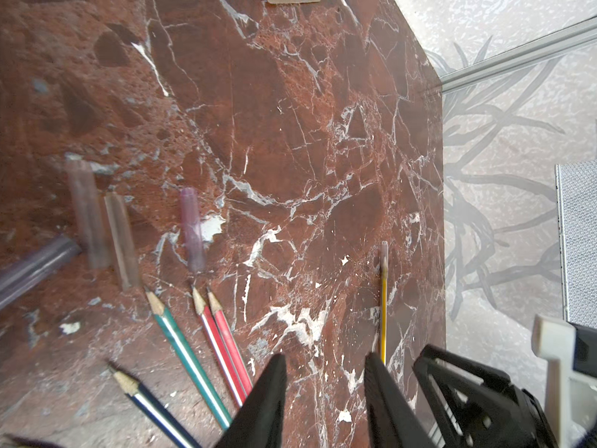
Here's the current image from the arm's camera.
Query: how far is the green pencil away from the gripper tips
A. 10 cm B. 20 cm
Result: A.
